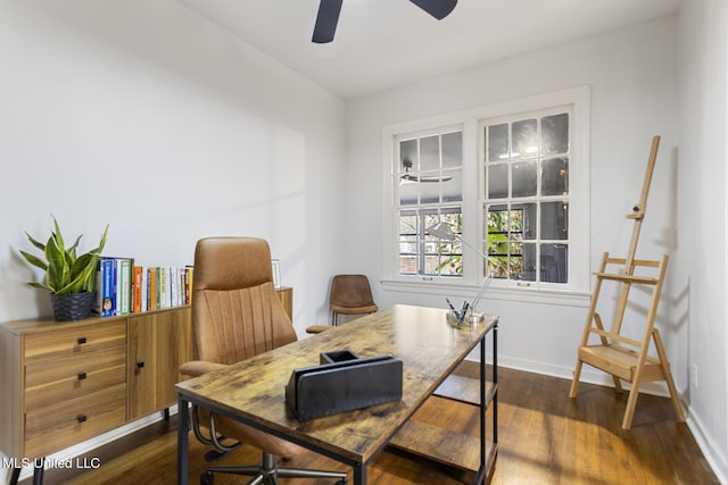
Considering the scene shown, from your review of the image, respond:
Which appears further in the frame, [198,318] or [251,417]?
[198,318]

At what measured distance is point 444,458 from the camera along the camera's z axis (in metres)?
1.81

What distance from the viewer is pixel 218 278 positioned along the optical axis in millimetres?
1641

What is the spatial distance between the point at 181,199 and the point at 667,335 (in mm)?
3699

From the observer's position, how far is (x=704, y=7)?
2.00 metres

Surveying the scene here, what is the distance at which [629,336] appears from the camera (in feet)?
8.98

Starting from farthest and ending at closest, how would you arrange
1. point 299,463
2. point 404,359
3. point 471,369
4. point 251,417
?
point 471,369, point 299,463, point 404,359, point 251,417

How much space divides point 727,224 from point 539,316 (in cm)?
164

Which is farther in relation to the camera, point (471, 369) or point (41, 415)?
point (471, 369)

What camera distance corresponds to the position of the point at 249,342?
5.52ft

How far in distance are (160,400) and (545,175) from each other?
11.1ft

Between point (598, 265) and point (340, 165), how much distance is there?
2.75m

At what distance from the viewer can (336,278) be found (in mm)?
3857

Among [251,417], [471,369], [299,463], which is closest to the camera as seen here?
[251,417]

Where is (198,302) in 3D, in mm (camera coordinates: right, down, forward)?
(-734, 267, 1553)

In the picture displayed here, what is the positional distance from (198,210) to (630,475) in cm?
302

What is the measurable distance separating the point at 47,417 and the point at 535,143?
3.78 meters

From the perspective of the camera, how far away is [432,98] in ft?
11.9

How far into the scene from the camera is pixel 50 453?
158cm

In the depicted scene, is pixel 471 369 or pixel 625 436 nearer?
pixel 625 436

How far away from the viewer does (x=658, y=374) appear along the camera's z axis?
226 cm

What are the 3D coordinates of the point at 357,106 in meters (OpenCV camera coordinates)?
(-0.07, -1.60, 4.10)

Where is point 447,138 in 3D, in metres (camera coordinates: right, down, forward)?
(0.87, -1.09, 3.63)
